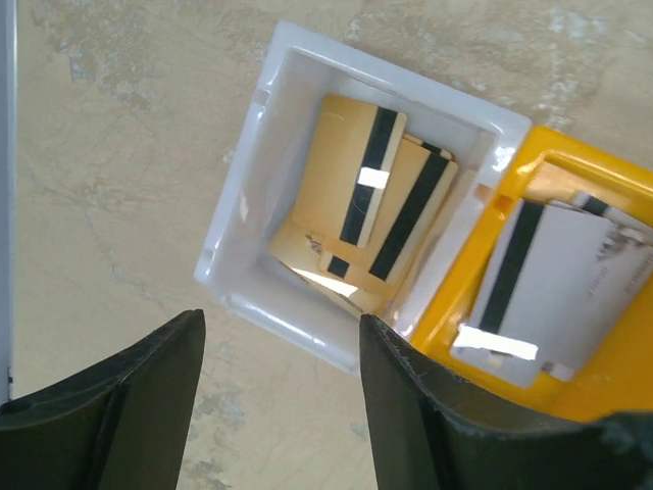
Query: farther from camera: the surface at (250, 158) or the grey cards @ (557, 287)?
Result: the grey cards @ (557, 287)
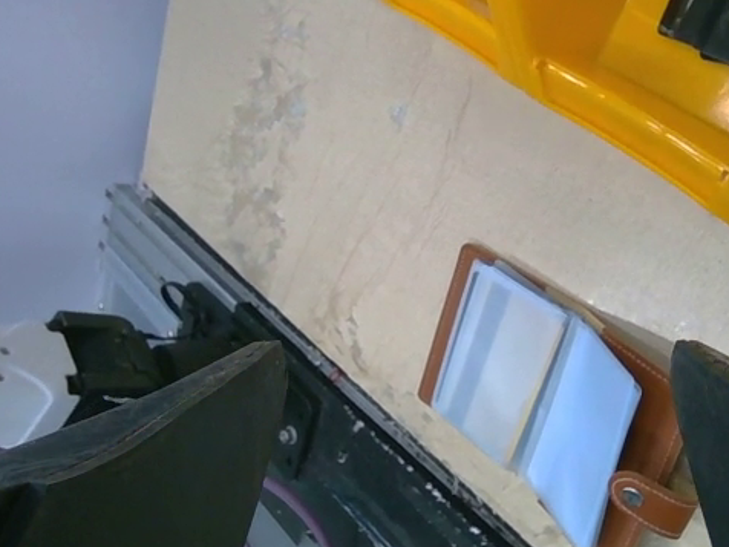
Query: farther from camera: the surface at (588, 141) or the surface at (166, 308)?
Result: the surface at (166, 308)
